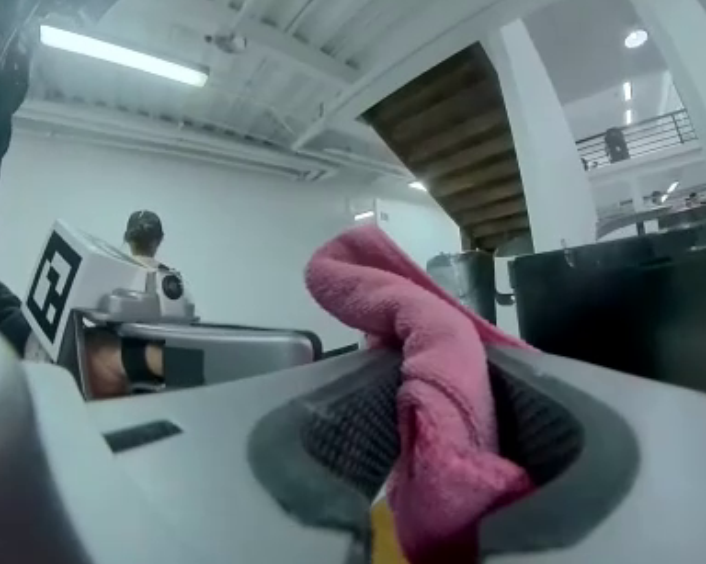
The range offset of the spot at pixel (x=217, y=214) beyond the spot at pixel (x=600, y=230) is 1.8 meters.
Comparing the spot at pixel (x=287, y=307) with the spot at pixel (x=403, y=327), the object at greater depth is the spot at pixel (x=287, y=307).
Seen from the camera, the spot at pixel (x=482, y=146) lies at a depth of 2.2 meters.
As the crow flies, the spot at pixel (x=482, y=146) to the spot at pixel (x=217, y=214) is 2.8 meters.
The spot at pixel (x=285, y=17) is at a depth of 1.4 meters.
